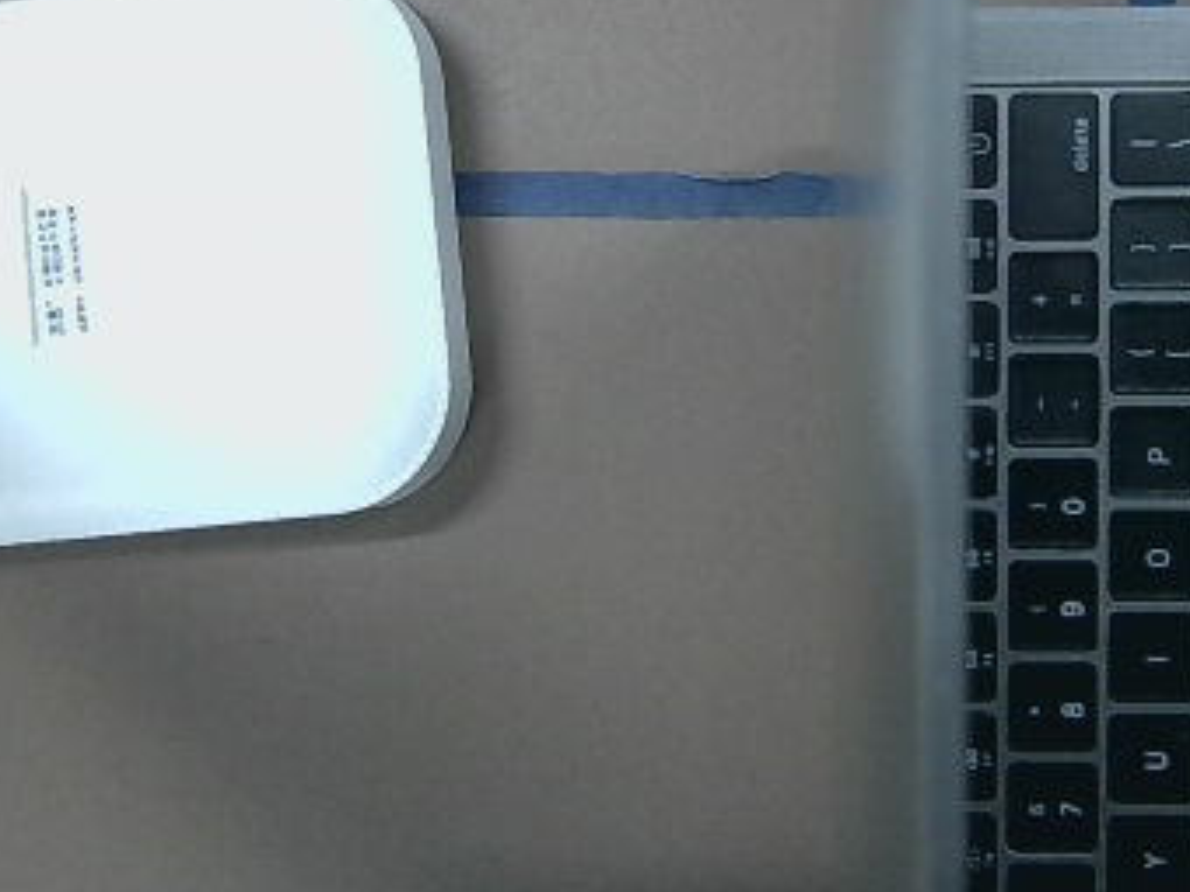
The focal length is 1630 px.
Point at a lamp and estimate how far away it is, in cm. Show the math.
Position in the image: (96, 250)
Opposite edges: (21, 3), (70, 539)
Apparent size = sqrt((70 - 21)^2 + (539 - 3)^2) = 538 px
Real size ≈ 12.1 cm
Depth = focal length * real size / apparent size = 1630 * 12.1 / 538 = 36.7 cm
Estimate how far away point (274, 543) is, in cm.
36.4
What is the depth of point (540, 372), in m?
0.356
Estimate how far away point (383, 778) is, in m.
0.360
